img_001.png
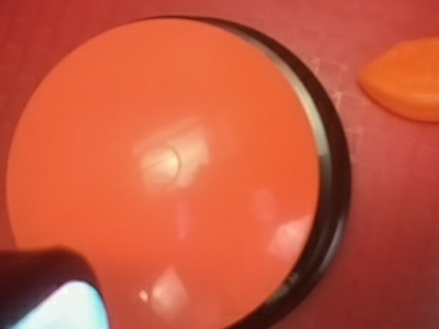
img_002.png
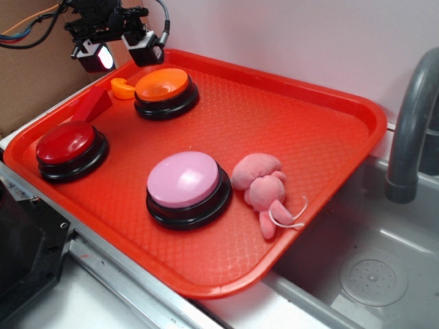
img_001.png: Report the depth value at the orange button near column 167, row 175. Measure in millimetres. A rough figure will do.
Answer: About 101 mm
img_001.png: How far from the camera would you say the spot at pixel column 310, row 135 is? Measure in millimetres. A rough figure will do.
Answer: About 97 mm
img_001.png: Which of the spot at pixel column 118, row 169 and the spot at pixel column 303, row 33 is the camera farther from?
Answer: The spot at pixel column 303, row 33
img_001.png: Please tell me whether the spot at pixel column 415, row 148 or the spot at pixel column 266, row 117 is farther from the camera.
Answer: The spot at pixel column 415, row 148
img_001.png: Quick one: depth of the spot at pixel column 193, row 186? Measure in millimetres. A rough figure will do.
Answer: About 100 mm
